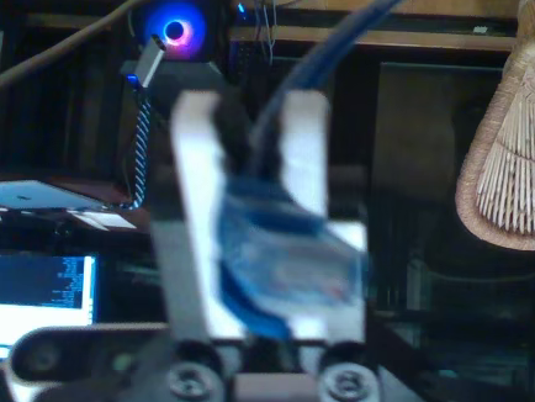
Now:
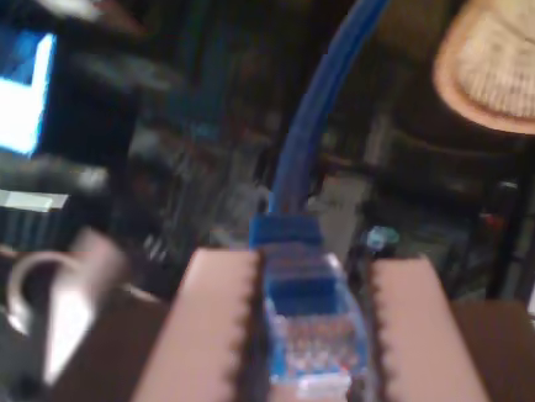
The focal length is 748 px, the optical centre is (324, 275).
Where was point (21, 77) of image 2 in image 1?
[70, 300]
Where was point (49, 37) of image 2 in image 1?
[90, 254]
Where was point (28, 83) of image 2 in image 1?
[78, 304]
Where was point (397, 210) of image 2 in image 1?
[451, 348]
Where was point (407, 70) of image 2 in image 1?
[429, 214]
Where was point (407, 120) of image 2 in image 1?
[440, 260]
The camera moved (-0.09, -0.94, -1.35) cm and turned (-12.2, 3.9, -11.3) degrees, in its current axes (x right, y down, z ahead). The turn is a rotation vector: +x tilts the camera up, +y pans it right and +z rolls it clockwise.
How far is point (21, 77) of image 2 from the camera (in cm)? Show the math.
Same point in image 1: (70, 300)
Lens distortion: small
Without the rotation = (70, 300) rotated by (12.2, -3.9, 11.3) degrees = (21, 80)
Parallax in y = 80 - 77 = 3 px, too small to triangulate
Depth ≈ 190.3 cm
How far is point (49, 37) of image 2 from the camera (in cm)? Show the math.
Same point in image 1: (90, 254)
Lens distortion: small
Without the rotation = (90, 254) rotated by (12.2, -3.9, 11.3) degrees = (49, 35)
Parallax in y = 35 - 37 = -2 px, too small to triangulate
Depth ≈ 187.6 cm
